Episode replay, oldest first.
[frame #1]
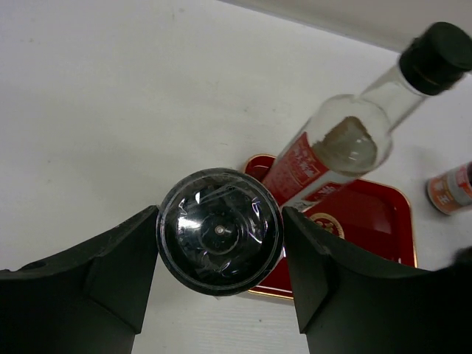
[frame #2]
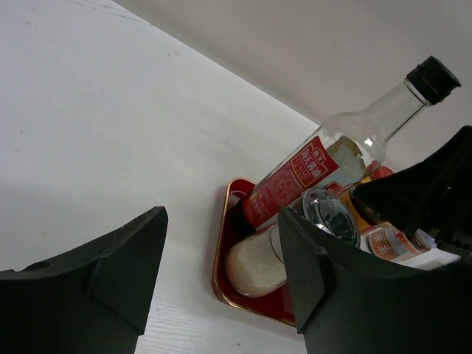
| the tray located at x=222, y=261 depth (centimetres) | 30.8 |
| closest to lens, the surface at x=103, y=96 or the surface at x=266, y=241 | surface at x=266, y=241 |
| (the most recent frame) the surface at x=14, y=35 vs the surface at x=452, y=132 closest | surface at x=14, y=35 |
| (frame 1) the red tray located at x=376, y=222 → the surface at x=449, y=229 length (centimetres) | 12.5 |
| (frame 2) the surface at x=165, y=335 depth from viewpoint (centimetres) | 24.5 |
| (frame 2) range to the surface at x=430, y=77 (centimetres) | 20.2 |
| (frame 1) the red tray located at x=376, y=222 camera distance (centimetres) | 38.9 |
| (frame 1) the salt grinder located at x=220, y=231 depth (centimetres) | 13.9 |
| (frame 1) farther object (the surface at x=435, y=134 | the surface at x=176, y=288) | surface at x=435, y=134 |
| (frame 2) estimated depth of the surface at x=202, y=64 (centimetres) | 53.2 |
